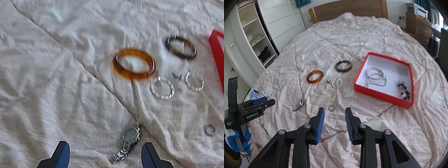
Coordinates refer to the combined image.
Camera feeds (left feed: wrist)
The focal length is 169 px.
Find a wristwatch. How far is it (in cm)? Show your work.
Location: (127, 143)
Endpoints: (117, 162), (138, 124)
Span in pixels = sqrt((138 - 117)**2 + (162 - 124)**2) = 43 px
Actual span ~ 5.9 cm
Depth = focal length * actual span / span in pixels = 169 * 5.9 / 43 = 23.2 cm
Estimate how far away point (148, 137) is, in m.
0.221
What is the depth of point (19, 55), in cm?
27.6
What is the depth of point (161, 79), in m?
0.272
